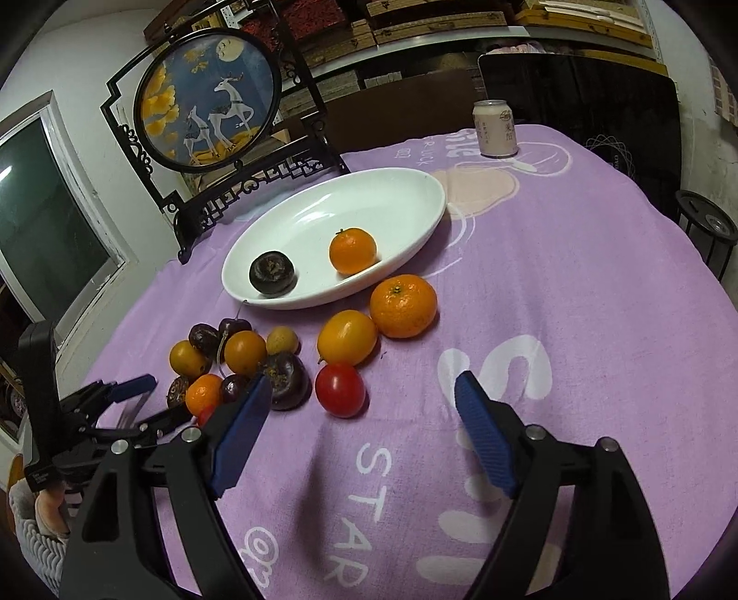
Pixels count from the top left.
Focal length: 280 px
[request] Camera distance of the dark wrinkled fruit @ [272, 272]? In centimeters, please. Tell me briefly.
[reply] It's about 25.4 cm away.
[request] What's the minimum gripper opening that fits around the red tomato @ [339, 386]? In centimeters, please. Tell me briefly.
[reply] Just about 2.9 cm.
